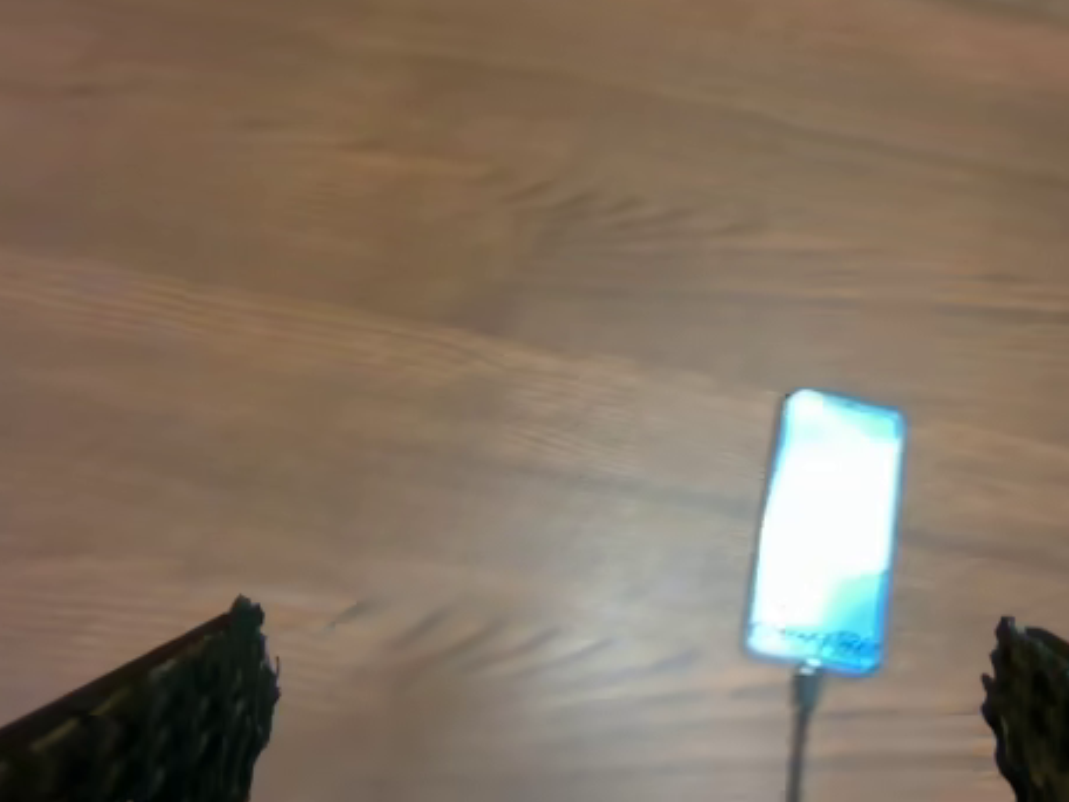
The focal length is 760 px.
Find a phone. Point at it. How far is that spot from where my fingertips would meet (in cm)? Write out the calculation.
Where the fingertips would meet: pixel (630, 658), depth ≈ 9.5 cm
Phone: pixel (833, 531), depth ≈ 44.8 cm
Forward = object depth - fingertip depth = 44.8 - 9.5 = 35.3 cm
Right of the fingertips ≈ 11.6 cm
Down from the fingertips ≈ 5.0 cm
Distance = √(forward² + right² + down²) = √(35.3² + 11.6² + 5.0²) = 37.5 cm
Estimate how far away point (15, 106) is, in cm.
47.9
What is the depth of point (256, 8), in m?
0.528
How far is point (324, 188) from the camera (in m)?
0.487
